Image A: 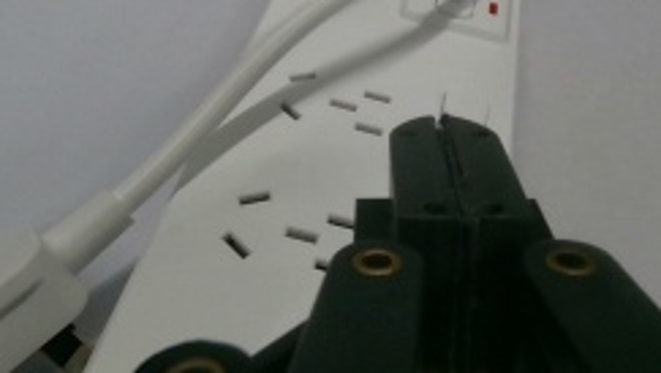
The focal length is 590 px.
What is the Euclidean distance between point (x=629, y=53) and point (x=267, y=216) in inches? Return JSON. {"value_in": 6.8}
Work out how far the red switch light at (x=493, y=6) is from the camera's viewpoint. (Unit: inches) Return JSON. {"value_in": 7.9}
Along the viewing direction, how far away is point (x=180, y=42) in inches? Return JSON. {"value_in": 8.4}
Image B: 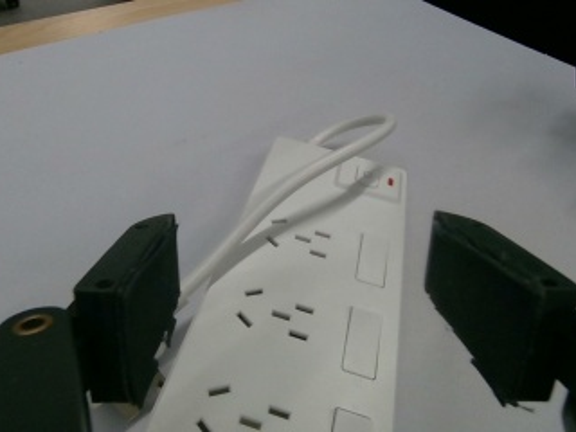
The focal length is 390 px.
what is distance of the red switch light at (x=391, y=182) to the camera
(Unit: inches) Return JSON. {"value_in": 9.2}
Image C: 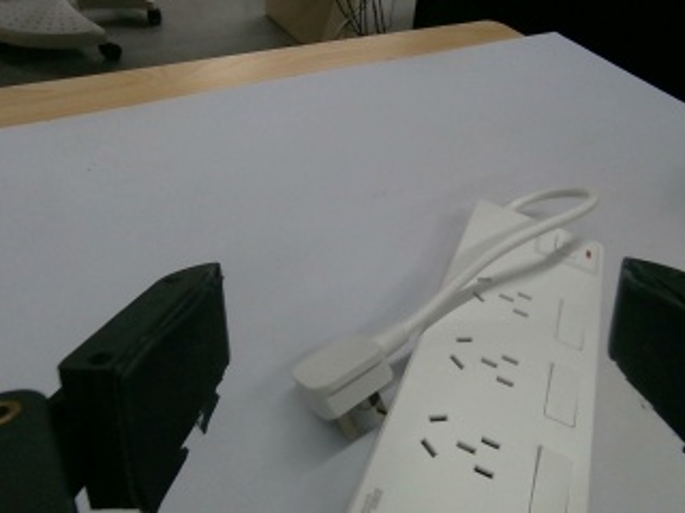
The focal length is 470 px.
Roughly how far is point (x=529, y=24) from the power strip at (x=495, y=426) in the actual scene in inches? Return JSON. {"value_in": 41.3}
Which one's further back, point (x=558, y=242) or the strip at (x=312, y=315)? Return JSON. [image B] {"value": "point (x=558, y=242)"}
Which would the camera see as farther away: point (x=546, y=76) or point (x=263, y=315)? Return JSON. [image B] {"value": "point (x=546, y=76)"}
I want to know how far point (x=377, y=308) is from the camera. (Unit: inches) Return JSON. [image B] {"value_in": 7.0}
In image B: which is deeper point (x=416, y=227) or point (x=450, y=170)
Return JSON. {"value": "point (x=450, y=170)"}
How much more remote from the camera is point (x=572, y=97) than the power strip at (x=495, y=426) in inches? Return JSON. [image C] {"value_in": 11.3}
